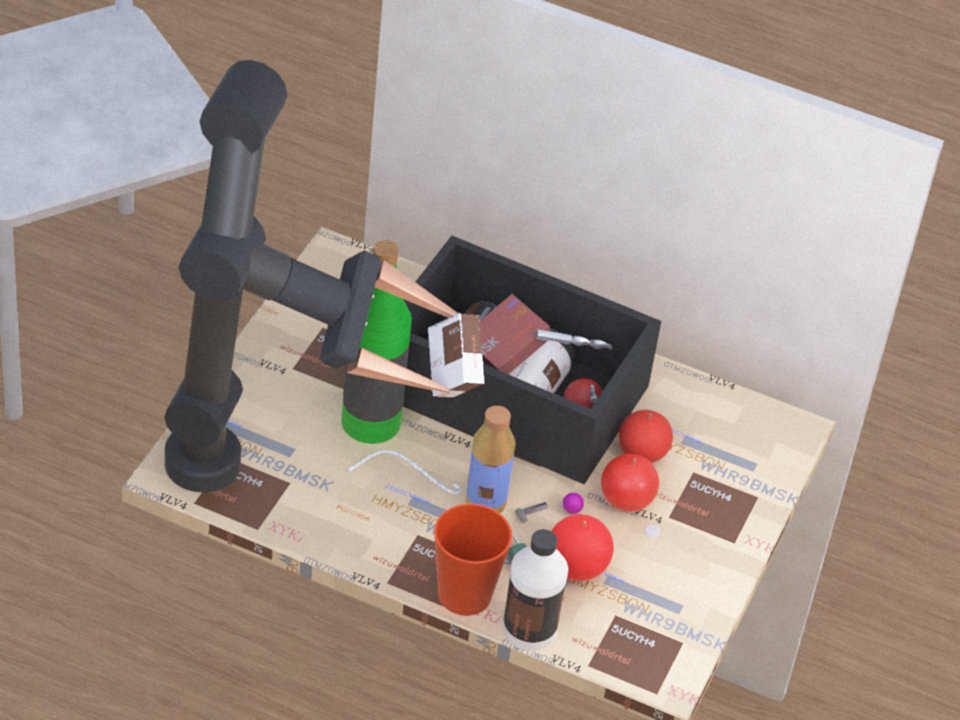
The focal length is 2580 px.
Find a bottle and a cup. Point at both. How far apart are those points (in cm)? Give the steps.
Bottle: pixel (535, 593), depth ≈ 295.8 cm
Cup: pixel (470, 556), depth ≈ 308.3 cm
Offset in the image plane ≈ 8.2 cm
Depth offset = 308.3 - 295.8 = 12.5 cm
Total distance = √(offset in the image plane² + depth offset²) = √(8.2² + 12.5²) = 14.9 cm
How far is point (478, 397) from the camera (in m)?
3.212
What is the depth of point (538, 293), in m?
3.322
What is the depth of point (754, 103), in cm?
329.1
